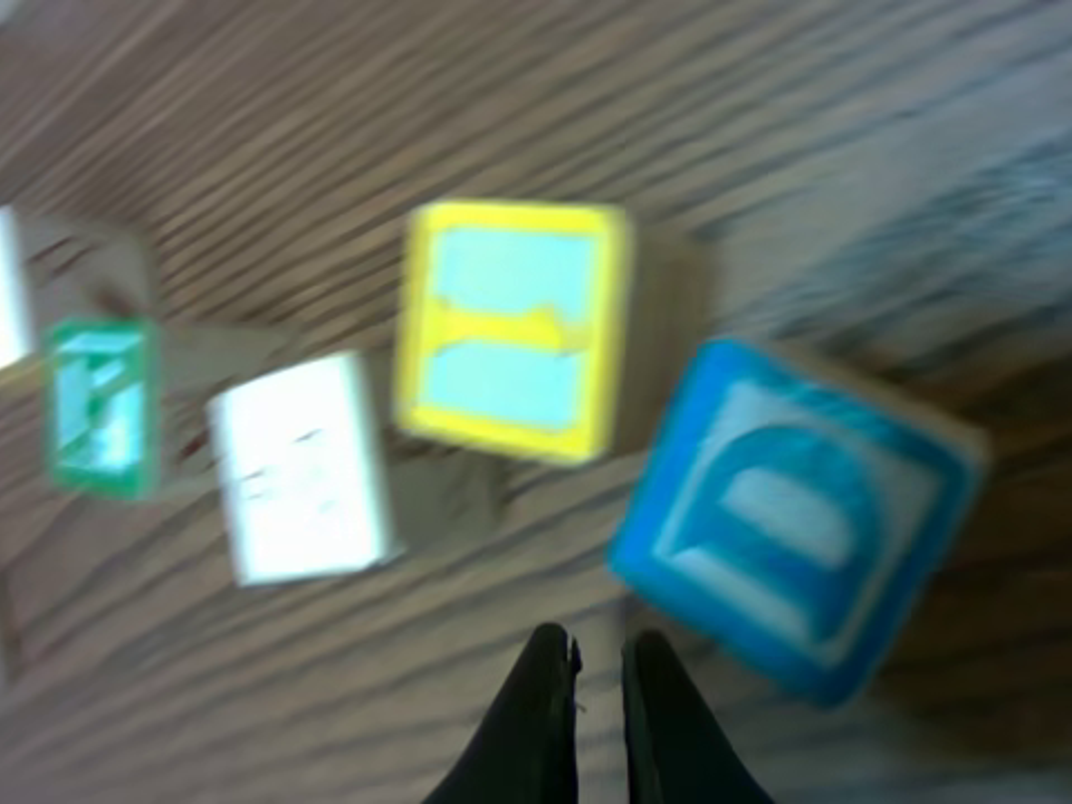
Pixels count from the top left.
Suppose a camera move to centre the blue end block at <811, 479> is too small. Which side of centre will the blue end block at <811, 479> still be on, right or left?
right
A tray lid slides in from the camera's right side. Which is hidden first: the yellowish cube at <519, 266> or the blue end block at <811, 479>?
the blue end block
If the picture were mirrored top-to-bottom, would the yellowish cube at <519, 266> then sit nearer the top edge than the blue end block at <811, 479>?
no
